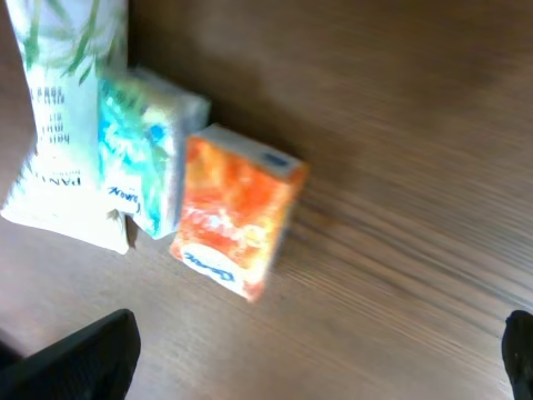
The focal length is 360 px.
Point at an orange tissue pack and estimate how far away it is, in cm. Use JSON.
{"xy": [245, 179], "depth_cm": 15.5}
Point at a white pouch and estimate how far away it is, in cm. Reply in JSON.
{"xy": [70, 31], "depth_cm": 15.1}
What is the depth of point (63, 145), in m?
0.178
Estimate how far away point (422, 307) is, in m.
0.174
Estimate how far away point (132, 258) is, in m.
0.254
